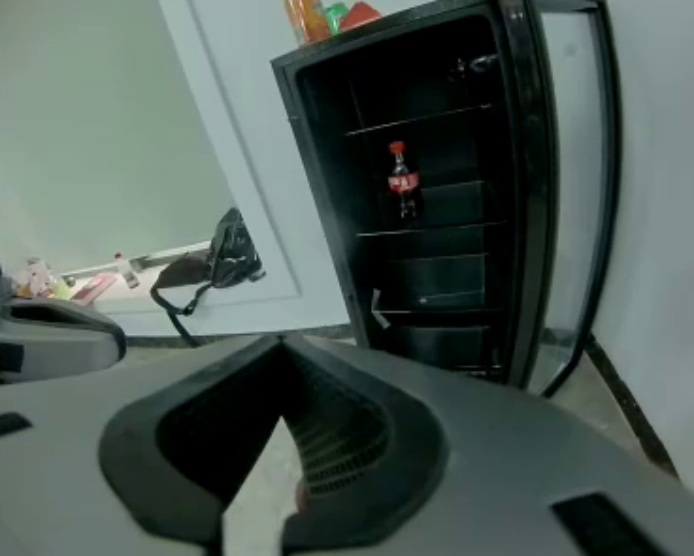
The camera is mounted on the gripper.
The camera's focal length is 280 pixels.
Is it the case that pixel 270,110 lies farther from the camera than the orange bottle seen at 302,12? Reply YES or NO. YES
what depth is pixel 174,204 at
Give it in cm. 111.8 cm
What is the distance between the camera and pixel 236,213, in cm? 111.0 cm
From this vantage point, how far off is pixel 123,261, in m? 1.355 m
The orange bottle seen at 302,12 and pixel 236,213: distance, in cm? 87.2 cm
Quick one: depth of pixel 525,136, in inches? 15.1 in
